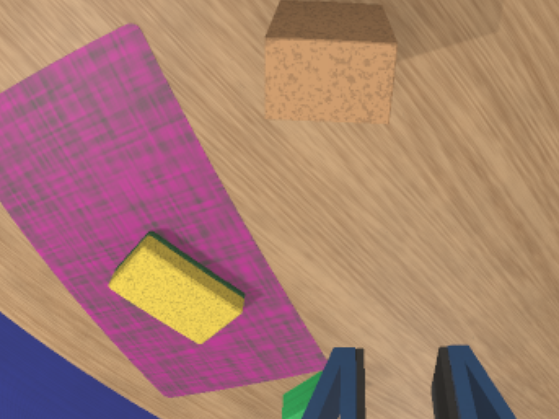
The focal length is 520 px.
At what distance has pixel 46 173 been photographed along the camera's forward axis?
1.355 ft

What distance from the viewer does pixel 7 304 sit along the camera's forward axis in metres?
0.521

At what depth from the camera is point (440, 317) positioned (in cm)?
47.5

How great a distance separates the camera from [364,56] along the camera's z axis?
24.7cm

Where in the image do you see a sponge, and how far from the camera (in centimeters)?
[176,289], 44.2 centimeters

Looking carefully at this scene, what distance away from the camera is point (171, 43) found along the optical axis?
13.39 inches

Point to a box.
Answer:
(330, 62)

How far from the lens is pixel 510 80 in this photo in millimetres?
333

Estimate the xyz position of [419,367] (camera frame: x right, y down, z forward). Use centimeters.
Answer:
(14.7, 17.1, 52.4)

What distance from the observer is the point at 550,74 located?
0.326m

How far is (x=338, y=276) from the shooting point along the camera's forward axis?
45.2cm
